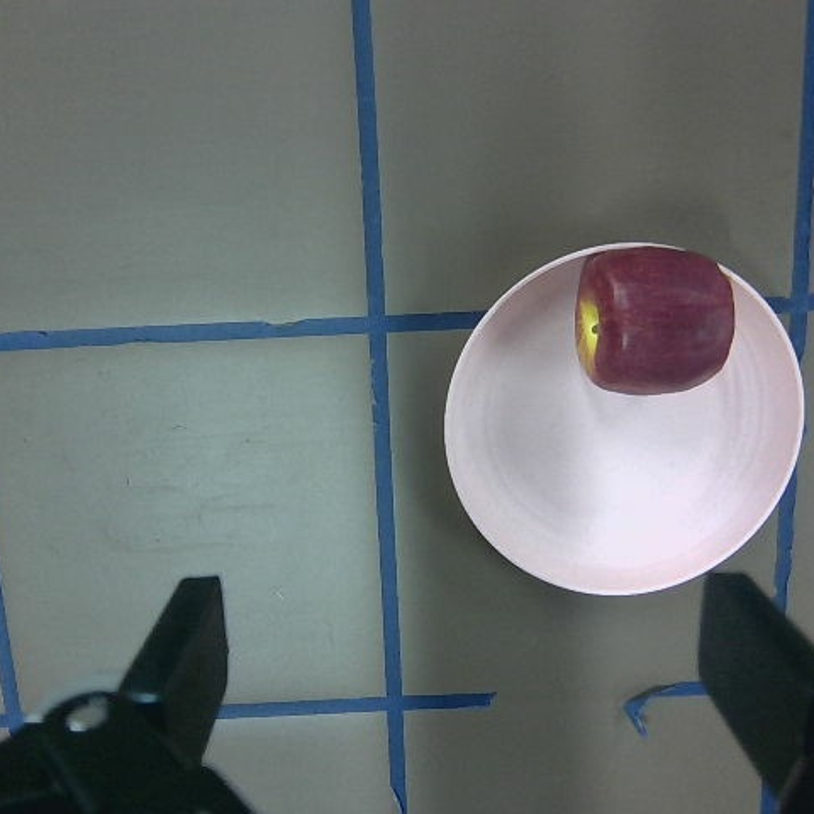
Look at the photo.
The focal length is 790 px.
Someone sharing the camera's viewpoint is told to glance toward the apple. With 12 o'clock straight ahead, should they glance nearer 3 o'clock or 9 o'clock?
3 o'clock.
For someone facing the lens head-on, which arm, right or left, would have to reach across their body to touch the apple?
Right.
